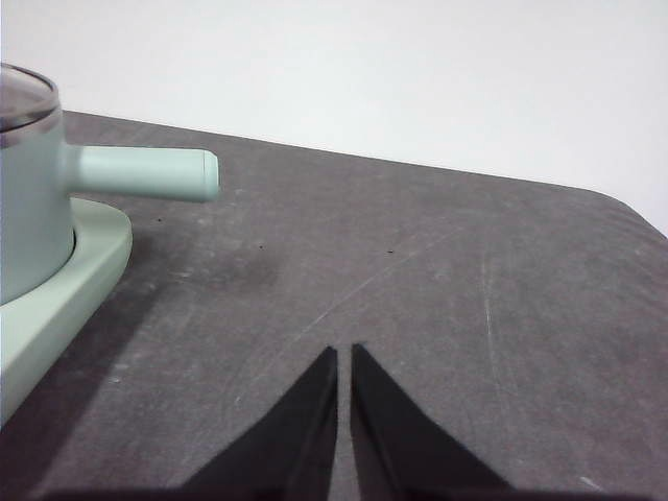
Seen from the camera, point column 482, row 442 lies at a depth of 28.0 centimetres.
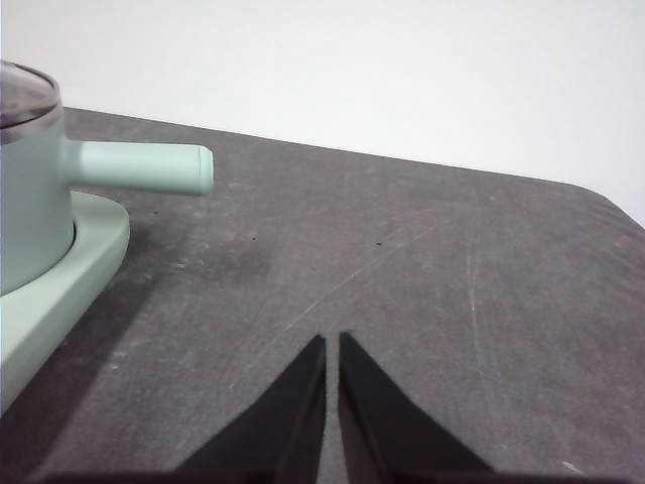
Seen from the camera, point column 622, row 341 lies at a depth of 38.5 centimetres.
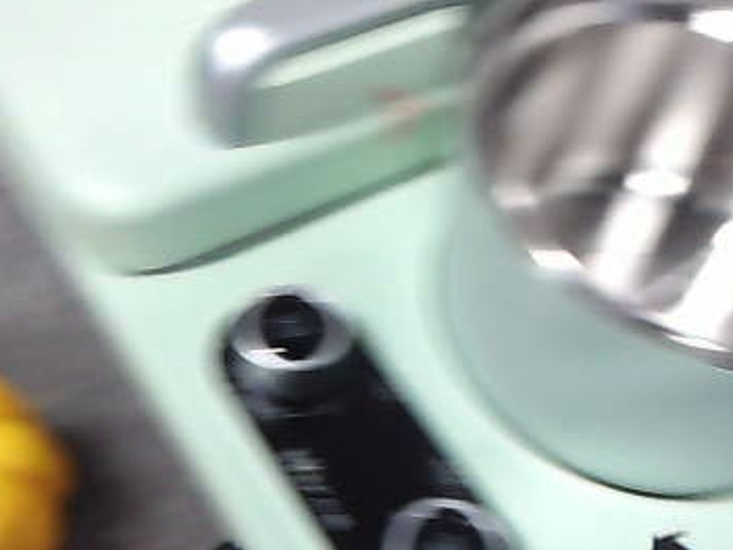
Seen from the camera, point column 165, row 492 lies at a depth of 34.0 centimetres.
